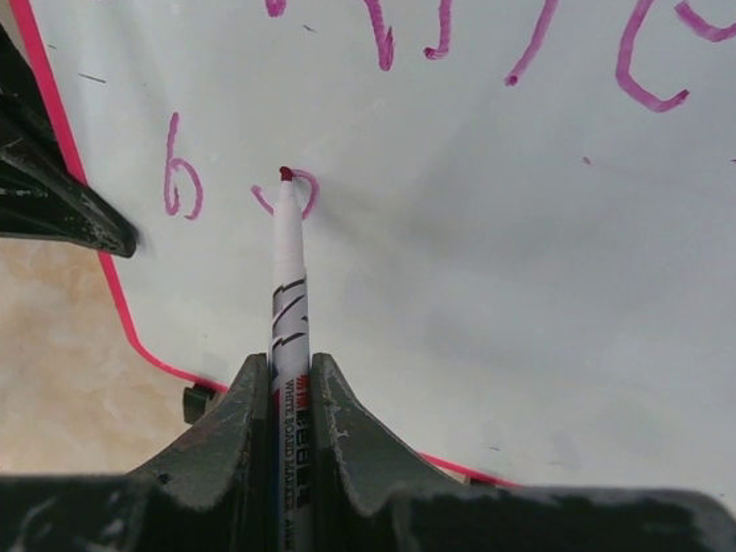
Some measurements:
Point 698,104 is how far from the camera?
~12.8 centimeters
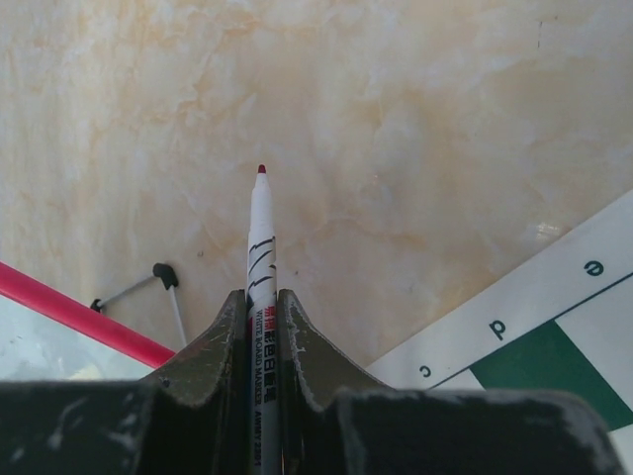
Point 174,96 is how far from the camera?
~28.8 centimeters
